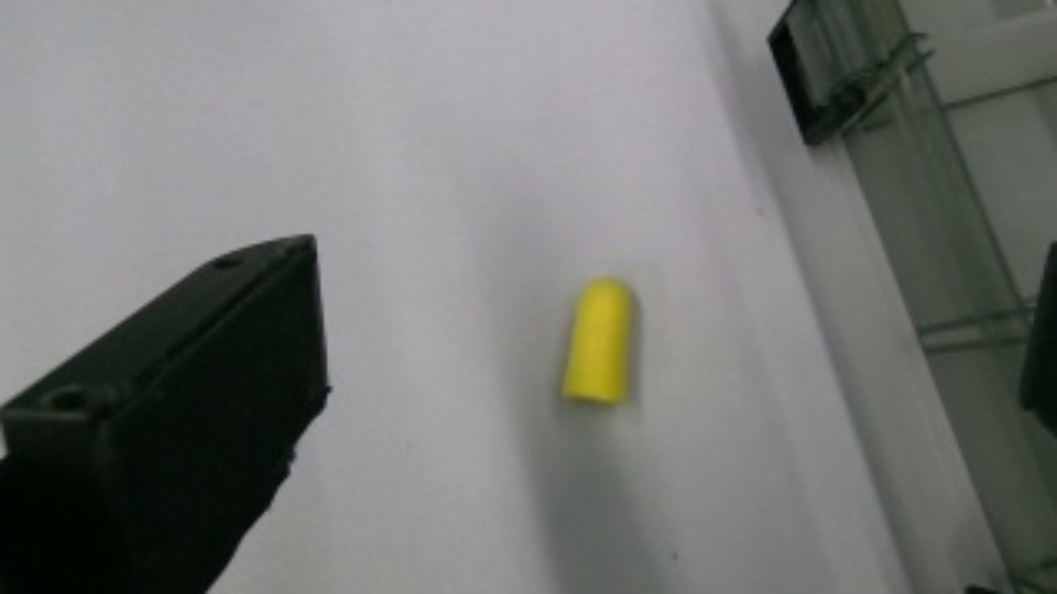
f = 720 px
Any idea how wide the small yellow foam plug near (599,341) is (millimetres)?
12 millimetres wide.
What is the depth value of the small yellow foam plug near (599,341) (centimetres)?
I'd say 14.1 centimetres.
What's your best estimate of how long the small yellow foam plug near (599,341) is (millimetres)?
It measures roughly 25 millimetres.
